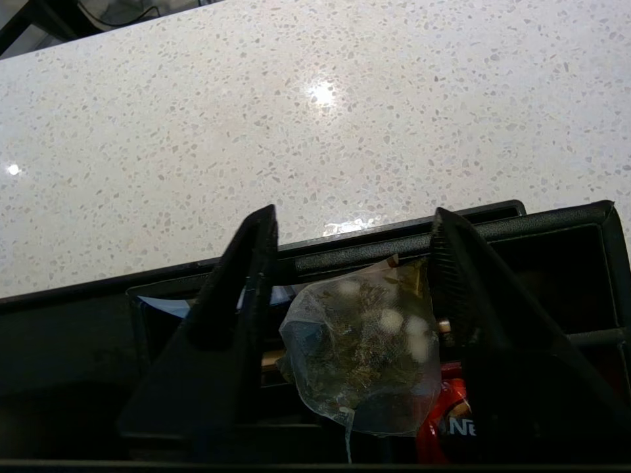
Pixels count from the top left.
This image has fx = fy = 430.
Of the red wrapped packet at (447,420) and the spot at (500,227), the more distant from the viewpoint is the red wrapped packet at (447,420).
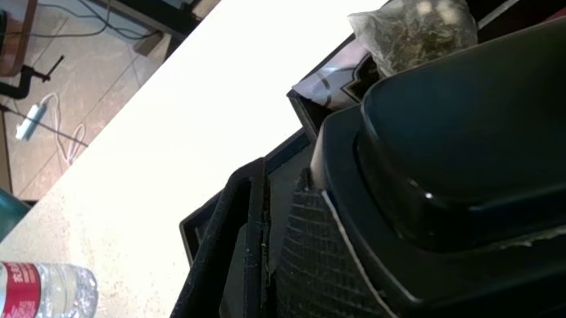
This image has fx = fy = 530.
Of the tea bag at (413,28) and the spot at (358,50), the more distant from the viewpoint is the spot at (358,50).
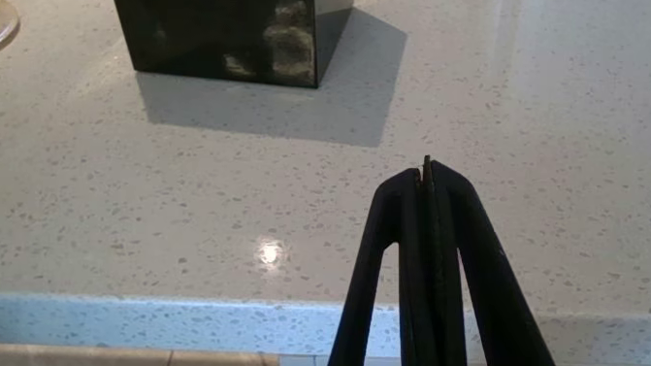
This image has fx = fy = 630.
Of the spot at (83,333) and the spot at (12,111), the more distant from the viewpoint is the spot at (12,111).
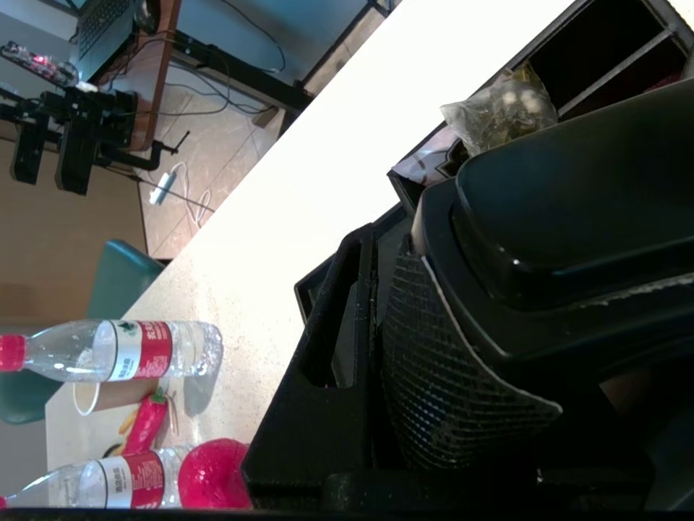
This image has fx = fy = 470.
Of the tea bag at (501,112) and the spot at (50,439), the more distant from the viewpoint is the spot at (50,439).
